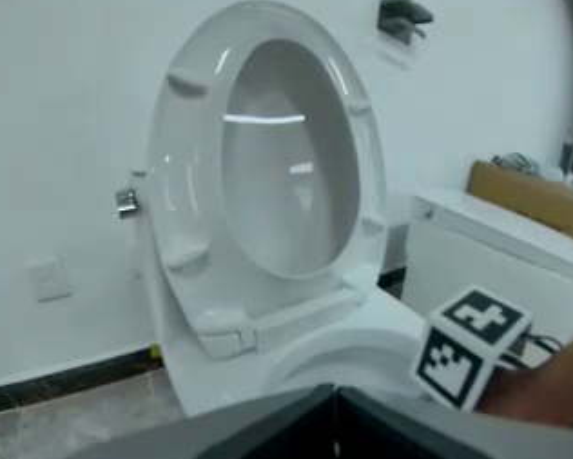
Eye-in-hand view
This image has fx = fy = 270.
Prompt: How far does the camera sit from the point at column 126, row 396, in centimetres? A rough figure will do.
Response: About 55 cm.

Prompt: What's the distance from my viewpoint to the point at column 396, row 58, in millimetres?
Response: Approximately 838 mm.

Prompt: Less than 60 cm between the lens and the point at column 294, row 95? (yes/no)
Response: Yes

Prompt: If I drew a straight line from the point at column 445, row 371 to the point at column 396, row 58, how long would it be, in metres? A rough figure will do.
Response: roughly 1.00 m

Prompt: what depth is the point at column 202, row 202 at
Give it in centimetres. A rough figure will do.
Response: It's about 29 cm away.

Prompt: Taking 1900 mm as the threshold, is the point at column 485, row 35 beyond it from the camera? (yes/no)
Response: No

